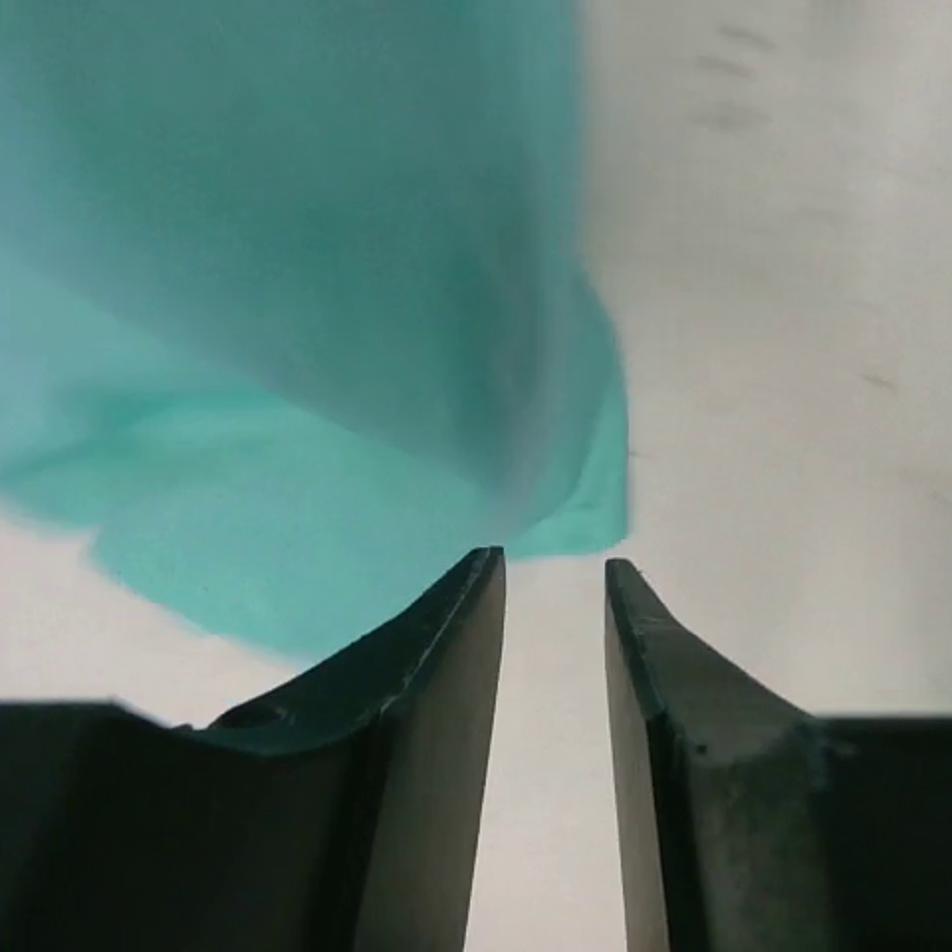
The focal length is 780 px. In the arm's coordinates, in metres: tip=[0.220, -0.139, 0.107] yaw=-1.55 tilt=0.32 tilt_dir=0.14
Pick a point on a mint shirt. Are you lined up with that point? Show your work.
Mint shirt: at (266, 338)
Spot straight below the gripper: (577, 372)
Error right in the picture ≈ -0.088 m
Error up in the picture ≈ 0.011 m
Picture right, in the arm's axes = (cos(yaw), sin(yaw)) = (cos(-1.55), sin(-1.55)) = (0.021, -1.000)
Picture up, in the arm's axes = (-sin(yaw), cos(yaw)) = (1.000, 0.021)
Move = error right × picture right + error up × picture up = -0.088 × (0.021, -1.000) + 0.011 × (1.000, 0.021) = (0.009, 0.088) m
Goal = tip + move = (0.220, -0.139) + (0.009, 0.088) = (0.229, -0.051) m
Length of the move = √(0.009² + 0.088²) = 0.088 m
Lined up (within 0.02 m)? 0.088 ≥ 0.02, so no
